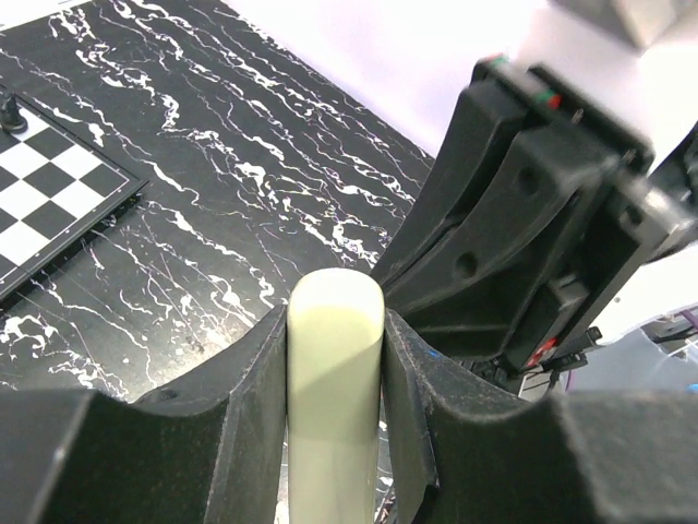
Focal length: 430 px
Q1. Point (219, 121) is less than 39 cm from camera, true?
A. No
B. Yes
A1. A

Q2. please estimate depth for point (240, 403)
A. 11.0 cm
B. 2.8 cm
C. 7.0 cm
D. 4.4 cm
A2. C

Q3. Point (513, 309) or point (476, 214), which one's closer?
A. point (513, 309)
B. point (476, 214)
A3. B

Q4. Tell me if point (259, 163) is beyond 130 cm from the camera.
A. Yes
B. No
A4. B

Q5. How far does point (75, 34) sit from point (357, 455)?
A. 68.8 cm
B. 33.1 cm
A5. A

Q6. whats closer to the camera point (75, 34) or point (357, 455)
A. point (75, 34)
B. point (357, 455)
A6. B

